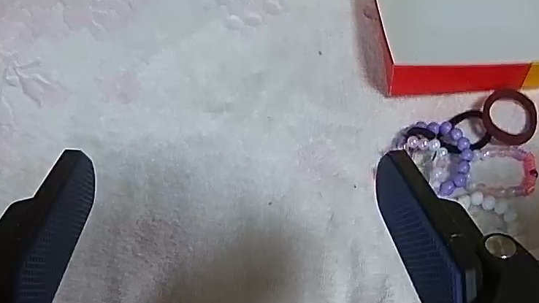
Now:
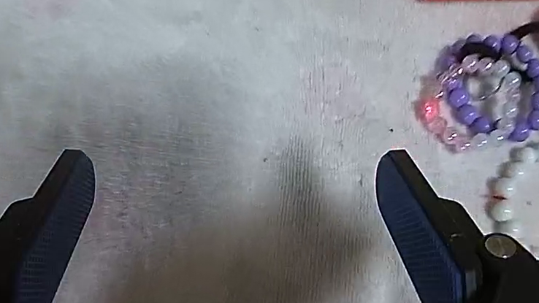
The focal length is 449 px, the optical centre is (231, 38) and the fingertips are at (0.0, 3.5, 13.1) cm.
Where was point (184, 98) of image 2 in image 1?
[217, 162]
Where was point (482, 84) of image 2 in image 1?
[423, 156]
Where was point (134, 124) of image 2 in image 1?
[184, 179]
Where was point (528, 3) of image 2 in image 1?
[471, 94]
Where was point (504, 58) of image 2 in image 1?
[437, 138]
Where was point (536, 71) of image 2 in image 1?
[463, 146]
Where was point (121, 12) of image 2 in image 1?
[173, 102]
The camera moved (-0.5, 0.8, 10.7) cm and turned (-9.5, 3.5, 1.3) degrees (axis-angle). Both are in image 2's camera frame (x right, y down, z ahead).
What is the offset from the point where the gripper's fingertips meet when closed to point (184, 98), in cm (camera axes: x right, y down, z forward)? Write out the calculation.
Match in image 1: (217, 162)
Lens distortion: too large to triangulate
Estimated depth: about 21.3 cm
Right of the camera = (x - centre x) * depth / focal length = (184 - 231) * 21.3 / 449 = -2.2 cm
Down from the camera = (y - centre y) * depth / focal length = (98 - 38) * 21.3 / 449 = 2.8 cm
Offset = (right, down, depth) - fingertips = (-2.2, 2.8, 21.3) - (0.0, 3.5, 13.1) = (-2.2, -0.7, 8.2) cm
Is that point where the fingertips would close? no
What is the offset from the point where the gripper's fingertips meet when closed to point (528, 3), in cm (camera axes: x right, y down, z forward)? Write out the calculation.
Match in image 1: (471, 94)
Lens distortion: too large to triangulate
Estimated depth: about 21.8 cm
Right of the camera: about 17.2 cm
Down from the camera: about -2.0 cm
Offset = (right, down, depth) - fingertips = (17.2, -2.0, 21.8) - (0.0, 3.5, 13.1) = (17.2, -5.5, 8.7) cm
Is that point where the fingertips would close? no
